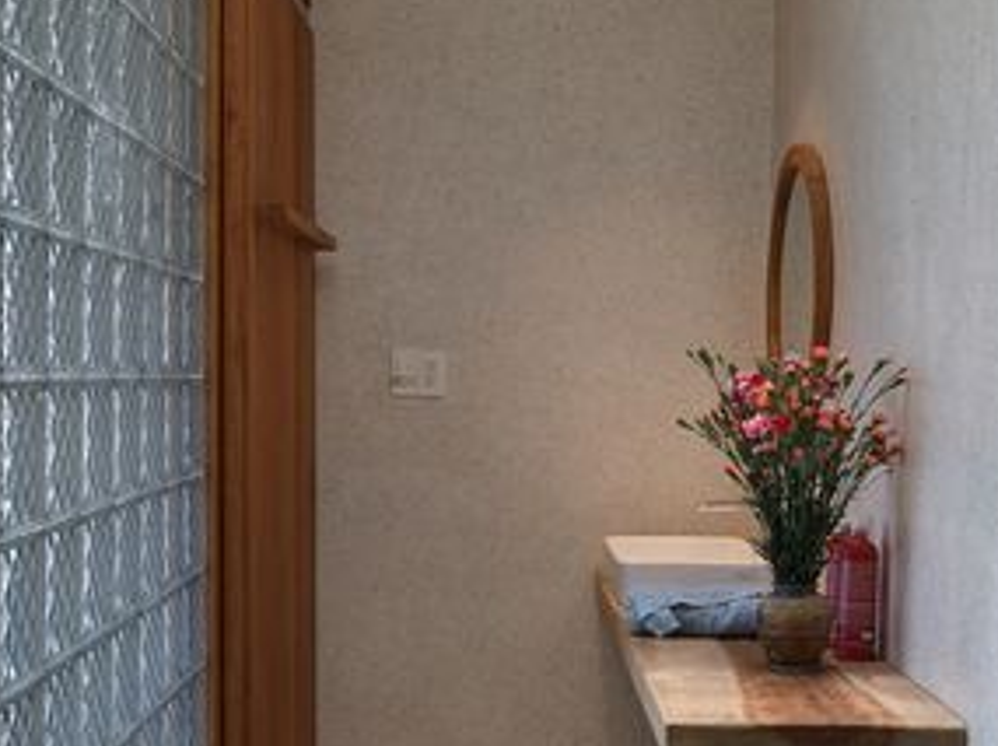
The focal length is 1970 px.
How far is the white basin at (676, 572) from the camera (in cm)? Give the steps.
Edges: (604, 570), (761, 558)
Actual span ~ 26.8 cm
Span in pixels = sqrt((761 - 604)**2 + (570 - 558)**2) = 157 px
Depth = focal length * actual span / span in pixels = 1970 * 26.8 / 157 = 336.3 cm
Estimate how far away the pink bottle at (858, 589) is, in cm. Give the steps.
Edges: (854, 529), (854, 663)
Actual span ~ 18.6 cm
Span in pixels = 663 - 529 = 134 px
Depth = focal length * actual span / span in pixels = 1970 * 18.6 / 134 = 273.4 cm
